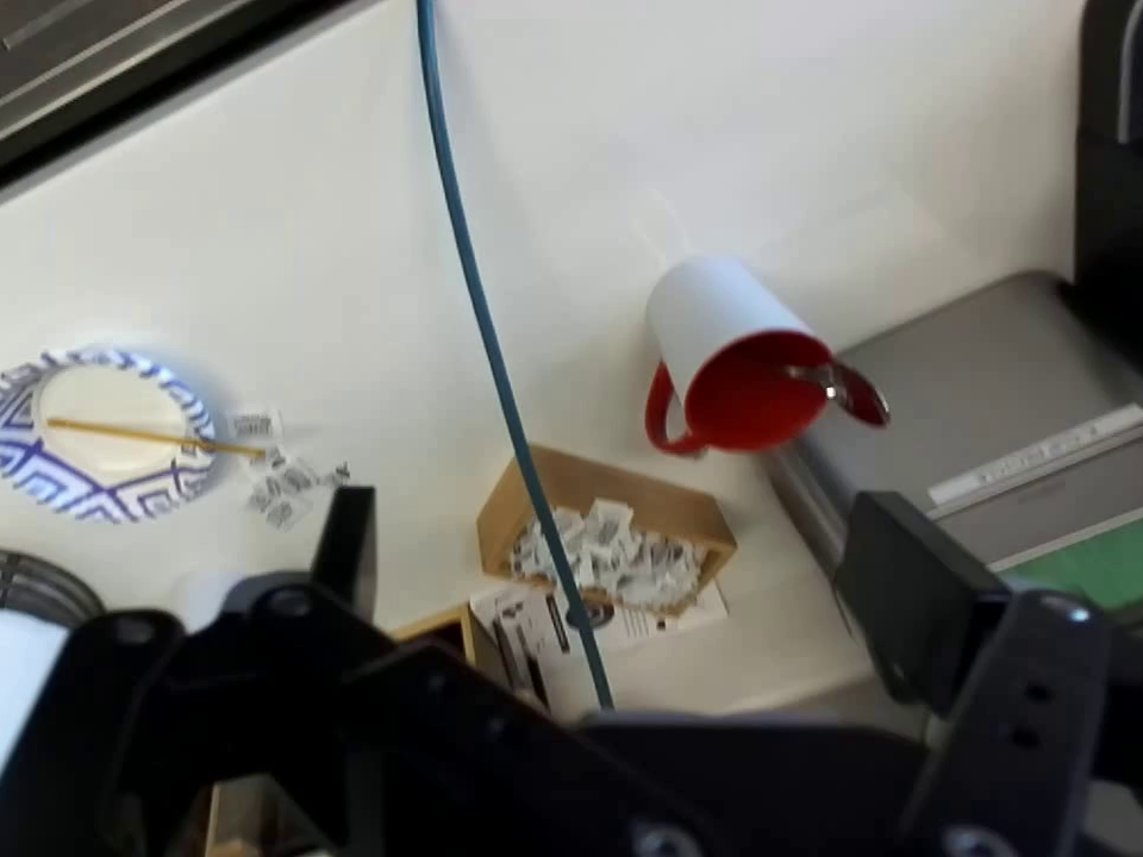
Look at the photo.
- If I'm looking through this camera, how far away is the mug?
(A) 1219 mm
(B) 788 mm
(C) 1887 mm
(D) 509 mm
- D
- Width of the mug please.
(A) 564 mm
(B) 316 mm
(C) 177 mm
(D) 99 mm
- D
